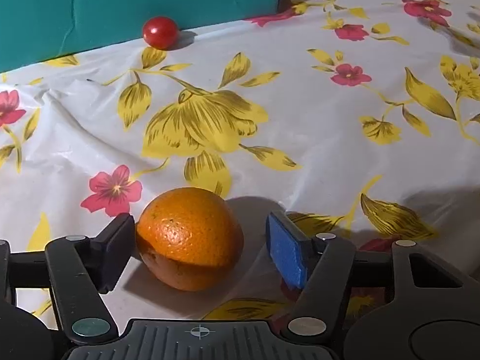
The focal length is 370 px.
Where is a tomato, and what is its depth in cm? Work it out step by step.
Location: (160, 32)
Edge pixels: (142, 33), (179, 33)
Apparent span = 179 - 142 = 37 px
Real span ≈ 2.8 cm
Depth = focal length · real span / apparent span = 370 · 2.8 / 37 = 28.0 cm
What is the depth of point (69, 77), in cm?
25.4
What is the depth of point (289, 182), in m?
0.185
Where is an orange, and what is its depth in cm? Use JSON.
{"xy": [190, 238], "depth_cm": 12.0}
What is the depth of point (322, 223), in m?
0.166
